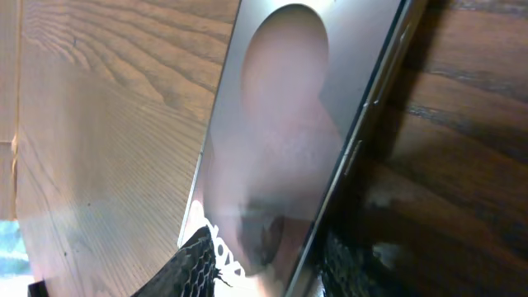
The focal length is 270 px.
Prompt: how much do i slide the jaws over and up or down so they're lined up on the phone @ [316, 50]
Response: 1.7 cm to the right, then 6.4 cm up.

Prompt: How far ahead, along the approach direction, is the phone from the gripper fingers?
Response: About 1.8 cm.

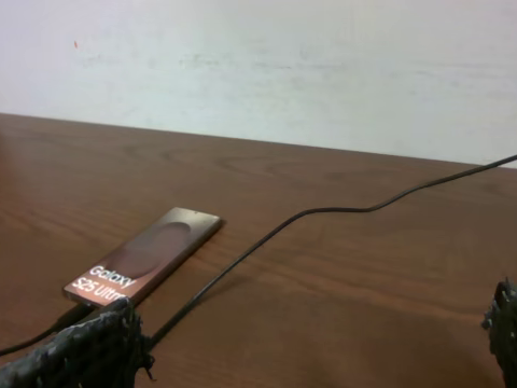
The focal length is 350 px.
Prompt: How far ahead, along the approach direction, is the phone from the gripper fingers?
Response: About 20.3 cm.

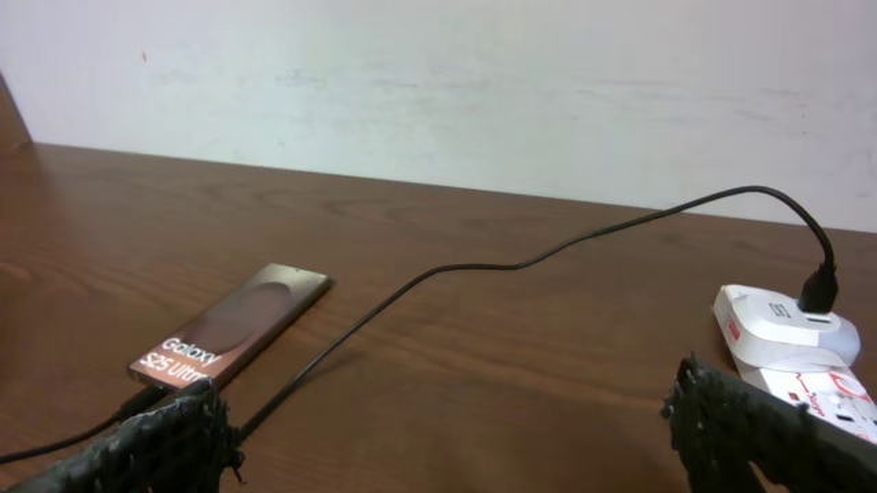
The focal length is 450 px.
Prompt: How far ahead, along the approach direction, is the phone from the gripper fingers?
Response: About 21.4 cm.

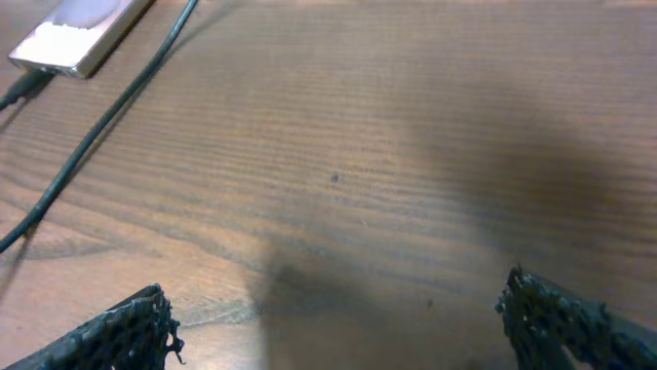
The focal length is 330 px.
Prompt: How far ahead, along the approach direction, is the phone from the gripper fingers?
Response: About 17.0 cm.

